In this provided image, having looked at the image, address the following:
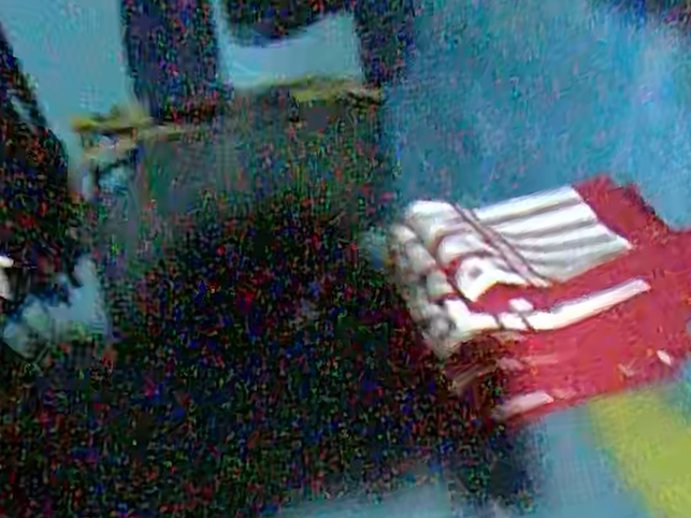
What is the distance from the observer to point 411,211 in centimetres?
92.3

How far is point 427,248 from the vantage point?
0.856 metres

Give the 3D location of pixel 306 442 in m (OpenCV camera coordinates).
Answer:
(-0.041, 0.195, 0.867)

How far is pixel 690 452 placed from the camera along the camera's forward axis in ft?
2.671

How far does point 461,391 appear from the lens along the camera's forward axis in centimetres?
84.5

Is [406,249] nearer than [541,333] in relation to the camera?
No

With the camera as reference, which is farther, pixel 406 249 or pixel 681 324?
pixel 406 249

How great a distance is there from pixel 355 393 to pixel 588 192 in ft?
1.220

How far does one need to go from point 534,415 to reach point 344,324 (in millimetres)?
228

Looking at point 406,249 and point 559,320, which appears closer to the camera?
point 559,320

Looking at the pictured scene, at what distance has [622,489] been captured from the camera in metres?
0.832

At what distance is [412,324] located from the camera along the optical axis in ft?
2.705

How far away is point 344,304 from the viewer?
80.8cm

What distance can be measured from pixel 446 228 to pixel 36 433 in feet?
1.722

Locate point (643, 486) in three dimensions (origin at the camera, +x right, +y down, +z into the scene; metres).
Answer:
(0.304, 0.232, 0.826)

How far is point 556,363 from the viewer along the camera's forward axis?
2.725 ft

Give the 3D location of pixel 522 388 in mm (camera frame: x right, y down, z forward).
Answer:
(185, 135, 844)

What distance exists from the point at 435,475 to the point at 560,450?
0.134m

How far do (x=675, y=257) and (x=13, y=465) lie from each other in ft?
2.013

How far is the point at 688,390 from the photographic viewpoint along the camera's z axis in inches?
32.45

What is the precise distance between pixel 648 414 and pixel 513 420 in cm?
13.8
